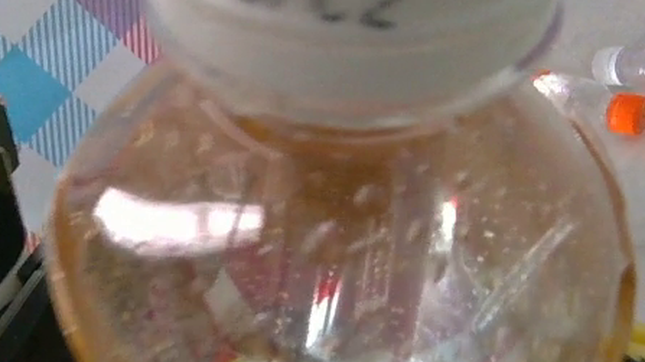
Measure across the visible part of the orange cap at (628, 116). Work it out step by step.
Real span ≈ 3.0 cm
Edge pixels: (628, 94), (628, 134)
Span in the image = 134 − 94 = 40 px
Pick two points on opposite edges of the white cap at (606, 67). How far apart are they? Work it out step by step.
Real span ≈ 2.9 cm
Edge pixels: (606, 84), (607, 48)
Span in the image = √((607 − 606)² + (84 − 48)²) = 36 px
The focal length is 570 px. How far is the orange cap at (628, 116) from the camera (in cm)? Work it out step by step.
Depth = focal length × real span ÷ span in the image = 570 × 3.0 ÷ 40 = 42.8 cm
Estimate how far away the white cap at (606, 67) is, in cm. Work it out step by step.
Depth = focal length × real span ÷ span in the image = 570 × 2.9 ÷ 36 = 45.9 cm
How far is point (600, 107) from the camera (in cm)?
46.4
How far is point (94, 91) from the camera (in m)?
0.71
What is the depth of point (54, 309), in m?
0.16
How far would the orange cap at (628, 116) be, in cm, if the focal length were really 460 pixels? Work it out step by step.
Depth = focal length × real span ÷ span in the image = 460 × 3.0 ÷ 40 = 34.5 cm
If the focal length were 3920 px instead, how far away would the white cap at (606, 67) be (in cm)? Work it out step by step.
Depth = focal length × real span ÷ span in the image = 3920 × 2.9 ÷ 36 = 315.8 cm
